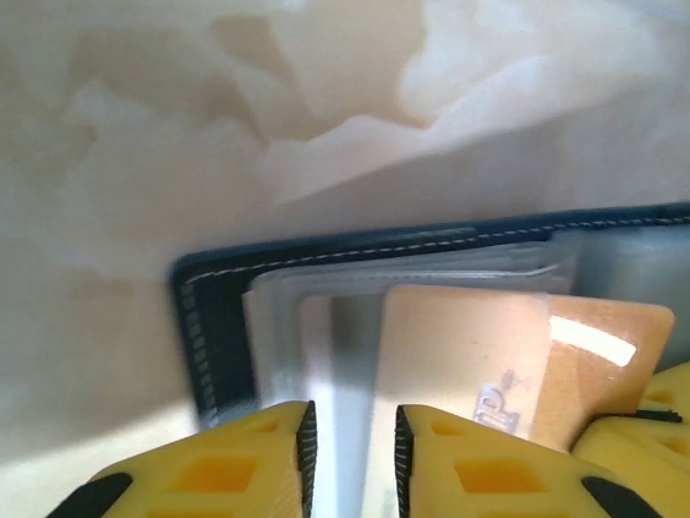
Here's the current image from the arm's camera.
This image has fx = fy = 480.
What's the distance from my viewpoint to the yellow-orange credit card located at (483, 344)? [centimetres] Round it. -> 10
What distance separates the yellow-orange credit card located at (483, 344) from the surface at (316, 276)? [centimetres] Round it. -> 4
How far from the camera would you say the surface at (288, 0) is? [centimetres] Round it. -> 7
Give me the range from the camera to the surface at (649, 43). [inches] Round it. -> 5
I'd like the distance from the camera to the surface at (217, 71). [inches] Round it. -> 3
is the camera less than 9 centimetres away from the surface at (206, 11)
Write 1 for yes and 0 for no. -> 1
